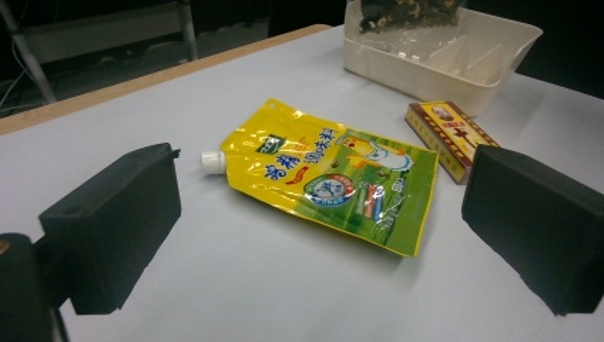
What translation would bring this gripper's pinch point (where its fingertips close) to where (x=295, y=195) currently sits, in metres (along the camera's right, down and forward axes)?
(-0.010, 0.025, 0.147)

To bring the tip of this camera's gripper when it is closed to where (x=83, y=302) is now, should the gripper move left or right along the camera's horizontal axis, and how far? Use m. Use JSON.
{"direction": "left", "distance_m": 0.049}

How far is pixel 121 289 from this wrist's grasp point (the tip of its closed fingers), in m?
0.067

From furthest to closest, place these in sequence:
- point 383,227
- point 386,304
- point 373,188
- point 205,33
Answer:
point 205,33 > point 373,188 > point 383,227 > point 386,304

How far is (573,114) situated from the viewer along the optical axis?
43.2cm

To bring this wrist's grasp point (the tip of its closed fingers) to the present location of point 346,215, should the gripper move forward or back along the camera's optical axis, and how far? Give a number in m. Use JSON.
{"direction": "forward", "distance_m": 0.131}

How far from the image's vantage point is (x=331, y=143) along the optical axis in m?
0.316

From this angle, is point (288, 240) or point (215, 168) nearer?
point (288, 240)

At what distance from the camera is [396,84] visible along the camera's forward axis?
434 millimetres

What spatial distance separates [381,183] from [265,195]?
9.8 cm

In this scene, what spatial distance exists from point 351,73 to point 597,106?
36.7 centimetres

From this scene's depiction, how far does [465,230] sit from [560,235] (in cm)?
21.6

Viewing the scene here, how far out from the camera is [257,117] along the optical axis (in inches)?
13.64

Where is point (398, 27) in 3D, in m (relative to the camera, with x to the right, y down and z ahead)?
(0.138, -0.206, 0.442)

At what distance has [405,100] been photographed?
426 mm

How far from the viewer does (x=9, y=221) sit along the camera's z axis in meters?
0.235

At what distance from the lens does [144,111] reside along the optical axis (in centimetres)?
36.2

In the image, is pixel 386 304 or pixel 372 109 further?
pixel 372 109

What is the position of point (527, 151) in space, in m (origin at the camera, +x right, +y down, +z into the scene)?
(0.263, -0.023, 0.357)

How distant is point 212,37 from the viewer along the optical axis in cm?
233.1

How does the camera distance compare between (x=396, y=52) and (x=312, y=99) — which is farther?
(x=396, y=52)

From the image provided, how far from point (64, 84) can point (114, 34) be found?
46.1 centimetres

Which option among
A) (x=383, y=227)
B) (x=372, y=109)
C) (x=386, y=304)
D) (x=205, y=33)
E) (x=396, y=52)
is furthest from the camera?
(x=205, y=33)

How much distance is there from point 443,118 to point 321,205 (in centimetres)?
20.1

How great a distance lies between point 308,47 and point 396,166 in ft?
1.163

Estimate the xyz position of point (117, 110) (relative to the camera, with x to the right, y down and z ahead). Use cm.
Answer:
(-21.6, -7.1, 36.0)

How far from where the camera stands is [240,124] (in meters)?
0.356
